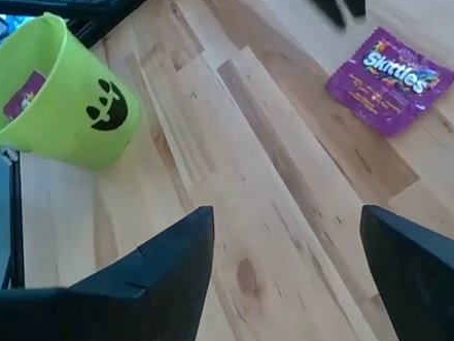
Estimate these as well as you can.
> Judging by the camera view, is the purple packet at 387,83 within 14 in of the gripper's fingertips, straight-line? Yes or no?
Yes
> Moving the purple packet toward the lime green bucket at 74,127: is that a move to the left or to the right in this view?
left
